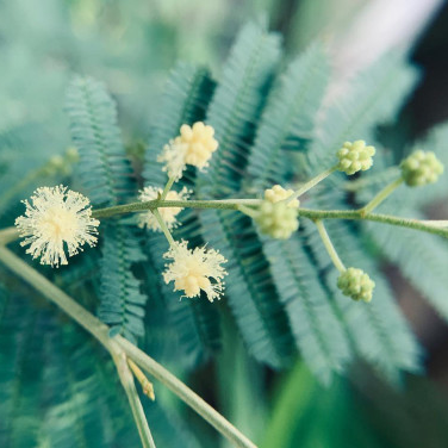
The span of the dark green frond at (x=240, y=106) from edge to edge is 0.7 cm.
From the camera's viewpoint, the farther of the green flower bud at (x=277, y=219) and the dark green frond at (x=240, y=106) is the dark green frond.
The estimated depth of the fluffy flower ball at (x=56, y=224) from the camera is 7.0 cm.
